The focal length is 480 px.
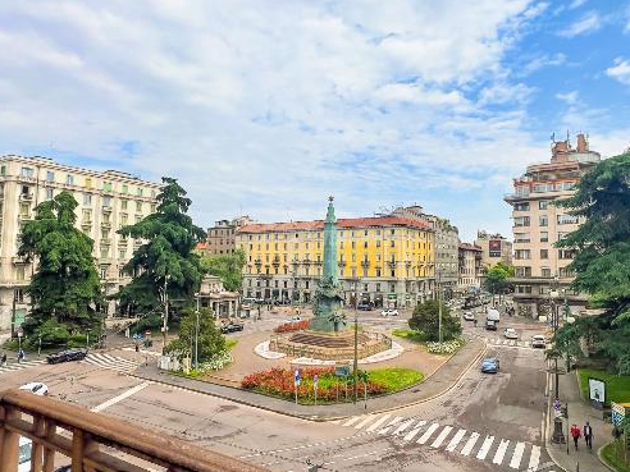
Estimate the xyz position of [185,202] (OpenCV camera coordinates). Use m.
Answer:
(-15.51, -3.97, 58.54)

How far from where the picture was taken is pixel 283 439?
918 inches

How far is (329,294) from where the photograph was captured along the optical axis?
48985 mm

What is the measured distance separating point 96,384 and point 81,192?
38.8 meters

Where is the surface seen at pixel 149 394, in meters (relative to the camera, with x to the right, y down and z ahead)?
(-10.65, 10.23, 31.51)

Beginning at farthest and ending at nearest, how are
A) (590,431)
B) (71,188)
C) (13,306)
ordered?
(71,188) > (13,306) > (590,431)

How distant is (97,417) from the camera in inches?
118

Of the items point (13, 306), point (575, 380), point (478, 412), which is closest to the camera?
point (478, 412)

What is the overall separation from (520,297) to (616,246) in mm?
48851

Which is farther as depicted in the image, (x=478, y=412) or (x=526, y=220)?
(x=526, y=220)

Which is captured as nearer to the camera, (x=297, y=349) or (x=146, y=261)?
(x=297, y=349)

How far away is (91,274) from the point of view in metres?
50.4

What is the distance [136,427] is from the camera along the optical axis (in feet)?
9.15

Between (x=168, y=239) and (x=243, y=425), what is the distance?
113 feet

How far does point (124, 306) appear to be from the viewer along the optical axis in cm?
5738

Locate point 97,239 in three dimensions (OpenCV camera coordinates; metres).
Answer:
(-29.43, 0.54, 66.87)

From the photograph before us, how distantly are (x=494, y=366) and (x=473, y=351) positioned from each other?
9.08m

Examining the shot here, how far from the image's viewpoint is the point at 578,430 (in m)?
22.7

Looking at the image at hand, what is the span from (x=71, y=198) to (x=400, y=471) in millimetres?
44734

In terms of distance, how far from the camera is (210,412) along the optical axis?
27846 millimetres

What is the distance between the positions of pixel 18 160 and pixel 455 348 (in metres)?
54.8

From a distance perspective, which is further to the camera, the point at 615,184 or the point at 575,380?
the point at 575,380

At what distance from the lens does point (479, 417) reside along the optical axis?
1055 inches
